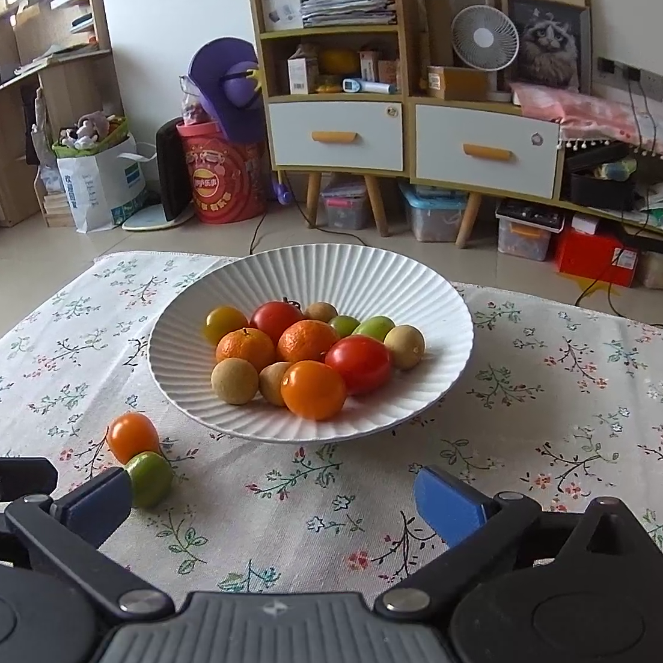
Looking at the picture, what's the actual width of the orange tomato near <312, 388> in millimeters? approx. 33 millimeters
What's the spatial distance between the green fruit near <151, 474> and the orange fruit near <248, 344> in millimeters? approx. 94 millimeters
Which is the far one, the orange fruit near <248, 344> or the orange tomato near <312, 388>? the orange fruit
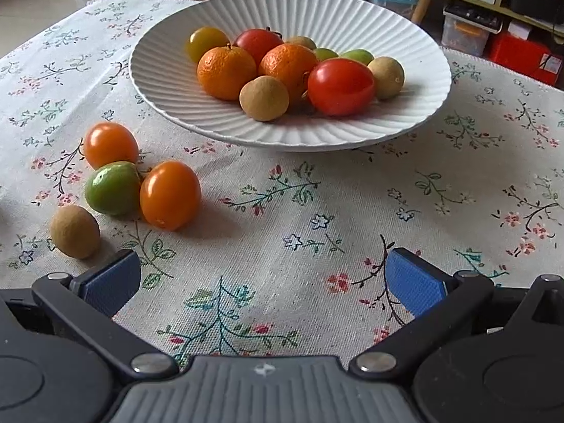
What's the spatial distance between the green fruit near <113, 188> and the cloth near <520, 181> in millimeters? approx. 244 millimeters
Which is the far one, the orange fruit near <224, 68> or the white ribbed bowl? the white ribbed bowl
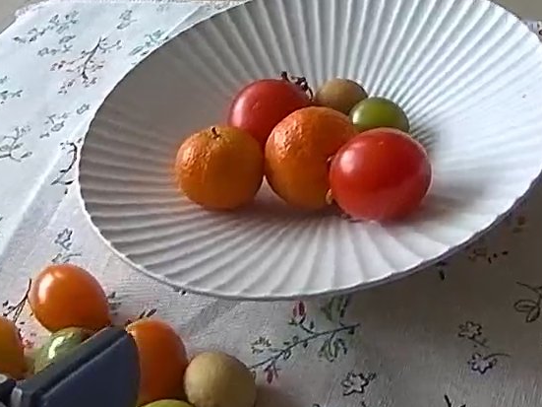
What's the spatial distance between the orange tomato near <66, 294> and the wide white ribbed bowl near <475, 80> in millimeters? approx. 197 millimeters
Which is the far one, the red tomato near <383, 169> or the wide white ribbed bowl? the wide white ribbed bowl
